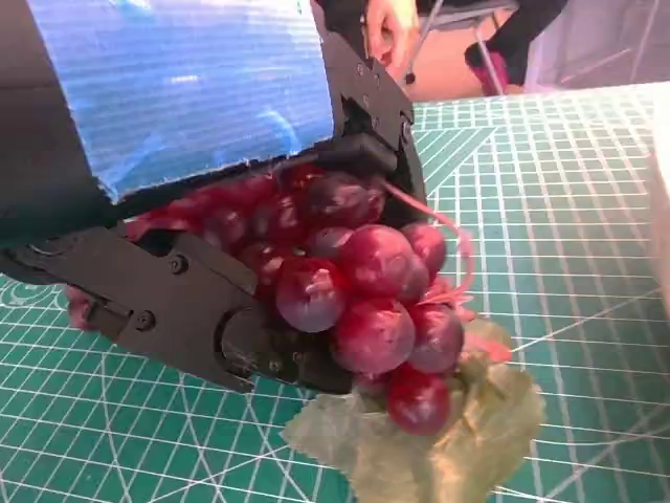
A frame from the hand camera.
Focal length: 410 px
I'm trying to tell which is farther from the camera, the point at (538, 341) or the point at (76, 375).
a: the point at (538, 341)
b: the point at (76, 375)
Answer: b
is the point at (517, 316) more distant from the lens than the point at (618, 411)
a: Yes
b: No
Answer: a
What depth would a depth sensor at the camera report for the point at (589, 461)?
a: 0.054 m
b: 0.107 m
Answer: b
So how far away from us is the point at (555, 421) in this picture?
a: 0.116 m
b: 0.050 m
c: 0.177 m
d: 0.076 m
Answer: a
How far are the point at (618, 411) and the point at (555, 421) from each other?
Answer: 0.018 m
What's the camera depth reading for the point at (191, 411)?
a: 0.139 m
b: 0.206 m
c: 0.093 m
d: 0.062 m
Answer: a
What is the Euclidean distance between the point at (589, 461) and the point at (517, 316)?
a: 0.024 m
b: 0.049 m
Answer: b
